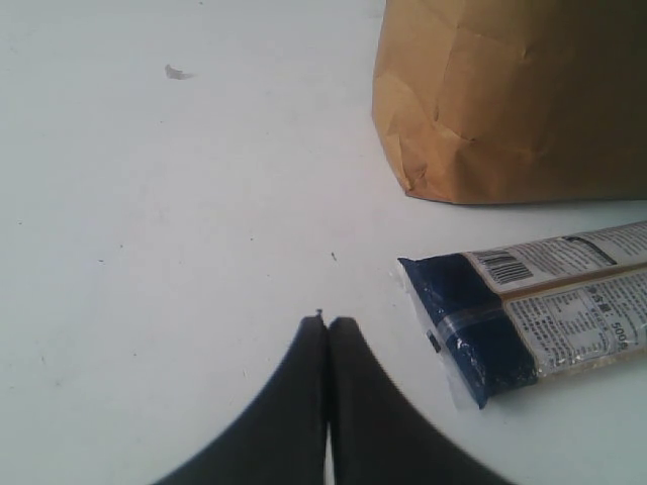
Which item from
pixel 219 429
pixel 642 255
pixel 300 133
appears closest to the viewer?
pixel 219 429

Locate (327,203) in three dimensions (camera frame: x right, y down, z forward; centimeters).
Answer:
(0.4, -1.2, 36.6)

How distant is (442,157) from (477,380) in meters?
0.159

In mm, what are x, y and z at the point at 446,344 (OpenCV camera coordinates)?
(65, 64, 260)

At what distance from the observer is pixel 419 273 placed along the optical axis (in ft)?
0.953

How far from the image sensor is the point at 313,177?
1.275 feet

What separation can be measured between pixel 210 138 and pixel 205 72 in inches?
4.67

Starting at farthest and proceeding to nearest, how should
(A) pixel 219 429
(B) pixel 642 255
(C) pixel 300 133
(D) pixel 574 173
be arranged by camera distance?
1. (C) pixel 300 133
2. (D) pixel 574 173
3. (B) pixel 642 255
4. (A) pixel 219 429

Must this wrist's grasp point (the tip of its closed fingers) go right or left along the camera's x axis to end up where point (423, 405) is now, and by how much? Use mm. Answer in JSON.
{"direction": "right", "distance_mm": 49}

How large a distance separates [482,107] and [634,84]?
8.7 centimetres

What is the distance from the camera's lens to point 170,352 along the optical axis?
263mm

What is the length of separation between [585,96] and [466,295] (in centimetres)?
14.0

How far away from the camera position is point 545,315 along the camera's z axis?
266 millimetres

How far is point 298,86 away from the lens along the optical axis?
0.496 m

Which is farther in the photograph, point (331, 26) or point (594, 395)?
point (331, 26)

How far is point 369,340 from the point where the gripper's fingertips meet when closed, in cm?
16.5

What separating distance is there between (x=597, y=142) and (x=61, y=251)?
34.8 centimetres

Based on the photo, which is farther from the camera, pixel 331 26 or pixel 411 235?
pixel 331 26

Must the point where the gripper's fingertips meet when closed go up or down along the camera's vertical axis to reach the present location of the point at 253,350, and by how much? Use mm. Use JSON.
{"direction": "down", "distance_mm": 38}

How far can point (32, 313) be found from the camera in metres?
0.275

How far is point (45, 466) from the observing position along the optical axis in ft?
0.713

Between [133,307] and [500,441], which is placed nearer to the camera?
[500,441]

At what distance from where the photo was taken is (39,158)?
0.378m

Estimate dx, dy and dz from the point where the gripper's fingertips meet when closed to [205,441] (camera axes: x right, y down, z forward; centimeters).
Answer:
(-5.5, 7.0, 11.1)

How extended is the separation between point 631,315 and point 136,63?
1.548 ft

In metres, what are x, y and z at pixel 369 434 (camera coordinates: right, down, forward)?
(0.007, 0.030, 0.070)

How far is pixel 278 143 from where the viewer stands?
0.419 meters
